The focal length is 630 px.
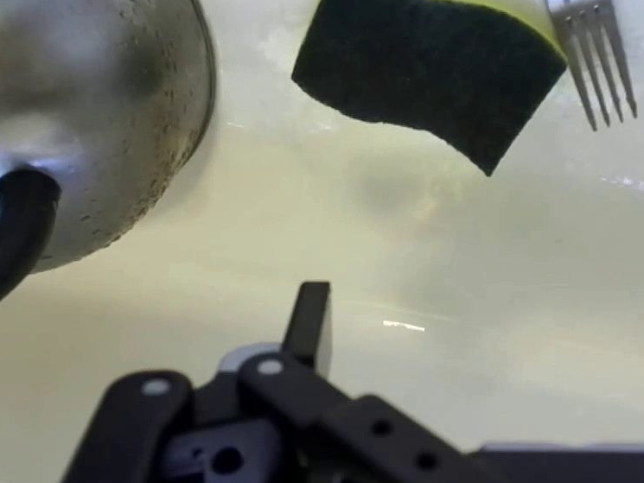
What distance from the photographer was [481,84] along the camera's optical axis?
300mm

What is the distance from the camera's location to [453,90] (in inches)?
12.08

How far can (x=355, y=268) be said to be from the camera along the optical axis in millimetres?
399

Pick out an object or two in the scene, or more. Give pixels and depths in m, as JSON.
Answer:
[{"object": "black-and-yellow sponge", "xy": [427, 65], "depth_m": 0.304}, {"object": "steel kettle", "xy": [108, 83], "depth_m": 0.266}, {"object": "metal fork", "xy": [590, 29], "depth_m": 0.285}]

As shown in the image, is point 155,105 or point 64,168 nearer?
point 64,168

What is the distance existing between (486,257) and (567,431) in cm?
12.1

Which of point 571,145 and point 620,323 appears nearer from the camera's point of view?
point 571,145

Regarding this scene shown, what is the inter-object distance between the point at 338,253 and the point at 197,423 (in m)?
0.288

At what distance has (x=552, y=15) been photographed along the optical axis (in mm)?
285

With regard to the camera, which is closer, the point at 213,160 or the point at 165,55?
the point at 165,55

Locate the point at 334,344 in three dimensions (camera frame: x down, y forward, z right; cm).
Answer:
(6.8, 41.9, 0.9)

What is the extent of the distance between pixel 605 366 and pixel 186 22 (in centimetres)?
31.4

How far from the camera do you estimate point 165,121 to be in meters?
0.296

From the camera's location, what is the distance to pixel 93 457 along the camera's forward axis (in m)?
0.094

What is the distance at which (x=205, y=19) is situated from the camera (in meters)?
0.331

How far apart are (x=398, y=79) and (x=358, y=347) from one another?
18.3 centimetres

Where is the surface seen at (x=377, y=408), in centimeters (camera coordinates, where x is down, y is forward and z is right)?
(2.5, 9.6, 0.8)

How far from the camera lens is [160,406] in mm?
104
